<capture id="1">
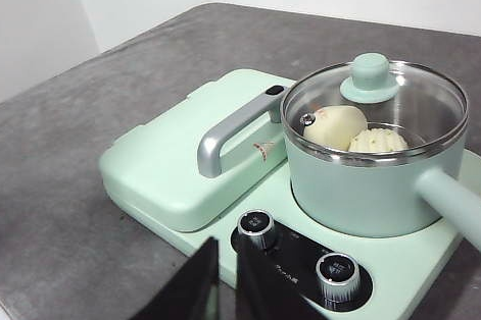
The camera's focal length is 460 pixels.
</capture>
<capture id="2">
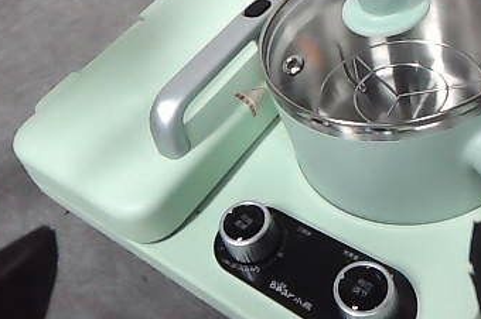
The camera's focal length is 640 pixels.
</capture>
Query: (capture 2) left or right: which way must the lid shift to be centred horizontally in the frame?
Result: left
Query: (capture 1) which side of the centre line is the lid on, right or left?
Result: right
